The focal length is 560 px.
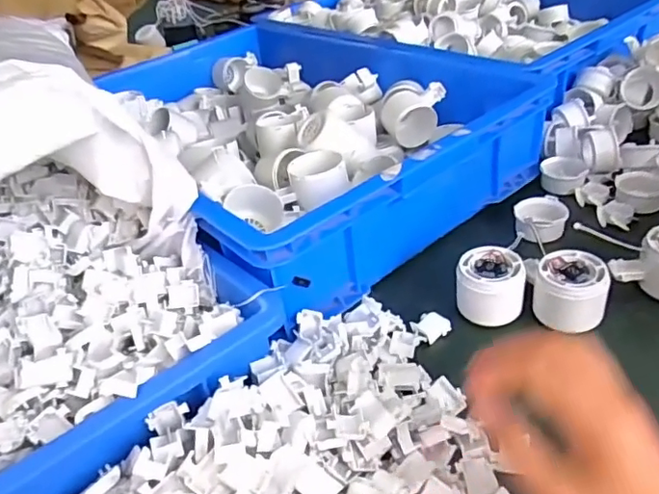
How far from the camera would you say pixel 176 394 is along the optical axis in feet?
1.282

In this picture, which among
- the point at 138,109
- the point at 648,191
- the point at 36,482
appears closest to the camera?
the point at 36,482

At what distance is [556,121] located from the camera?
2.366 ft

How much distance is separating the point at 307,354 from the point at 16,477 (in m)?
0.212

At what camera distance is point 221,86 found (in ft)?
3.143

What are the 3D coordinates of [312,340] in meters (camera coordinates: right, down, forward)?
(-0.014, 0.078, 0.466)

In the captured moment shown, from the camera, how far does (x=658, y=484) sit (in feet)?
0.869

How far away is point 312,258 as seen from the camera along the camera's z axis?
0.491 metres

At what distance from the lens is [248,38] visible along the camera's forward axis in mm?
966

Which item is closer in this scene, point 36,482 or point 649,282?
point 36,482

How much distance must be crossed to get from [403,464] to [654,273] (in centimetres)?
28.9

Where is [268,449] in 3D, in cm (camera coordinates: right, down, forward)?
(-3.9, 12.8, 35.6)

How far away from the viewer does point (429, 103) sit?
69.1cm

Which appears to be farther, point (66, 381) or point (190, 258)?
point (190, 258)

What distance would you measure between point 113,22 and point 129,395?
69.9cm

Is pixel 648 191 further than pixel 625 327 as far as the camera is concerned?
Yes

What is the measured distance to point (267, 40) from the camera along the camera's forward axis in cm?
95.9

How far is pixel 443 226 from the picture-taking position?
610 millimetres

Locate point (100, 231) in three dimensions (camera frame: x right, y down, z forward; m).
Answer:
(-0.208, -0.014, 0.510)

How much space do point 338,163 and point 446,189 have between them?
0.120m

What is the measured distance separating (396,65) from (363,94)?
0.327 ft

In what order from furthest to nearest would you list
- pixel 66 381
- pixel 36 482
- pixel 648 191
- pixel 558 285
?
pixel 648 191 → pixel 558 285 → pixel 66 381 → pixel 36 482

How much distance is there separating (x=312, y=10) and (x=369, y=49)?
0.182 metres
